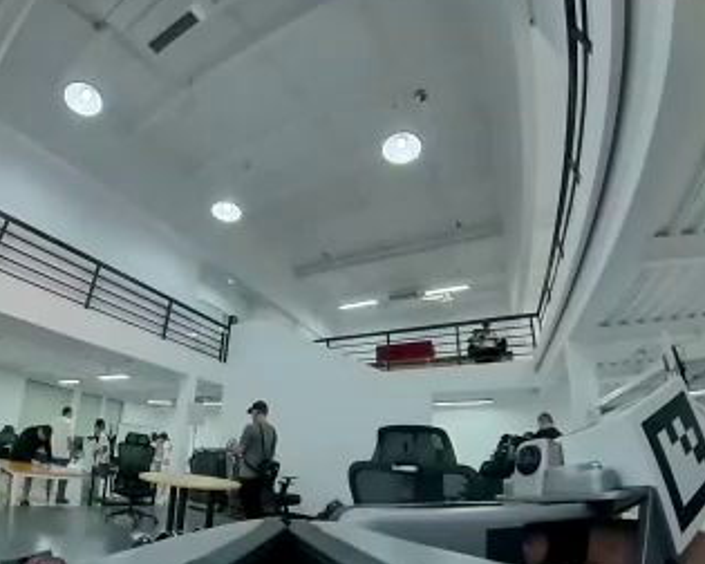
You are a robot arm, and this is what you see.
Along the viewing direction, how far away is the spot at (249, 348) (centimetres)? Roughly 624.8 cm
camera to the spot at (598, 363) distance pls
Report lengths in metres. Roughly 3.421 m
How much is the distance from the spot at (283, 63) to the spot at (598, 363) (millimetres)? Roughly 5412 mm
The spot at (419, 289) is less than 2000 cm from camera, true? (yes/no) Yes
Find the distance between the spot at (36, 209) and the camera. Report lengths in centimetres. Roughly 370.3 cm
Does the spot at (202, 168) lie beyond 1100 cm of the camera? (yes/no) No
